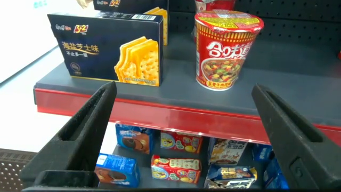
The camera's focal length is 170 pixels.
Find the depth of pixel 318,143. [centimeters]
7.8 centimeters or so.
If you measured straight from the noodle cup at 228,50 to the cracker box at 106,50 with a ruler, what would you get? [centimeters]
The distance is about 21.6 centimeters.
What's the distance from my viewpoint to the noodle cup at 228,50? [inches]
I'd estimate 10.9 inches.
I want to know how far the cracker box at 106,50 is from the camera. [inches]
12.7 inches or so.
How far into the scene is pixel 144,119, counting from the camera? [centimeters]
Its depth is about 33.4 centimeters.
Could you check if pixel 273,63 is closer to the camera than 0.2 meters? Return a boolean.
False
